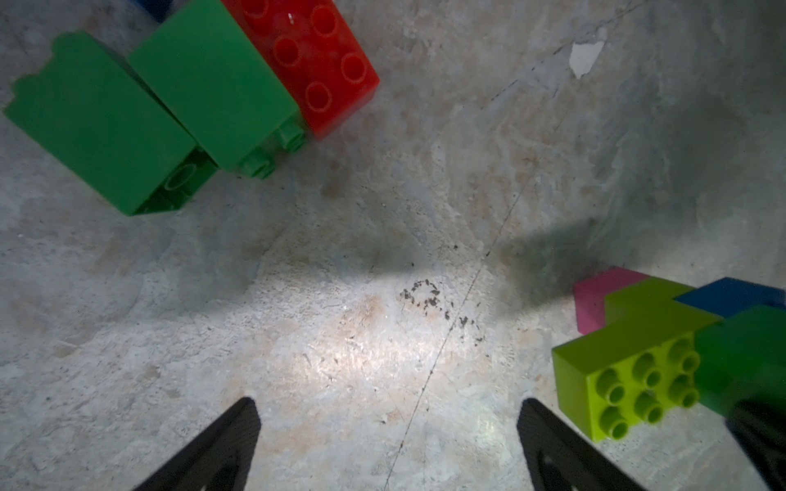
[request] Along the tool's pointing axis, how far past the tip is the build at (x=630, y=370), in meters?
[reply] 0.012m.
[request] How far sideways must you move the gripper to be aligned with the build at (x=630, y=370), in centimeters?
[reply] Right: 9.2cm.
